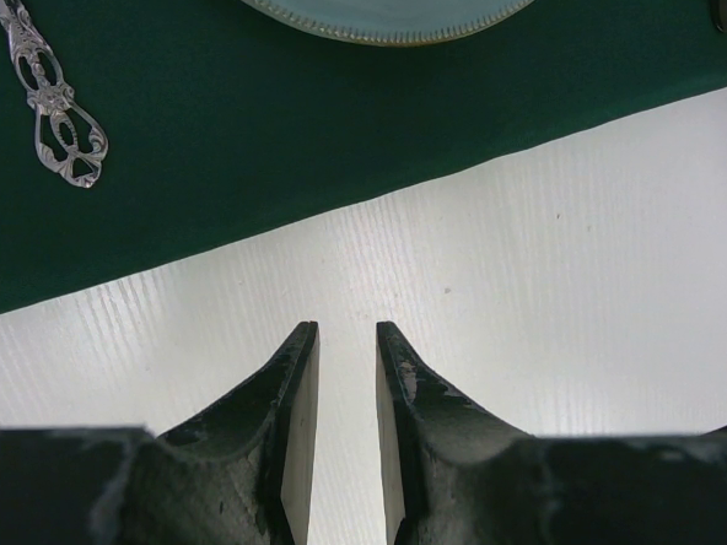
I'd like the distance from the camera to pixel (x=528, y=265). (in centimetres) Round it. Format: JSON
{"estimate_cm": 28}
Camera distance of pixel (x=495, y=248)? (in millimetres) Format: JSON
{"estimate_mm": 270}
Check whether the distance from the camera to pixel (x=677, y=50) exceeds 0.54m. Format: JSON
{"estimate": false}
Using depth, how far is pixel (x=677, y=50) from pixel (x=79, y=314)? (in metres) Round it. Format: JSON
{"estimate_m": 0.31}
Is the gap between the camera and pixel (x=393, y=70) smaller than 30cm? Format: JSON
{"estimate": true}
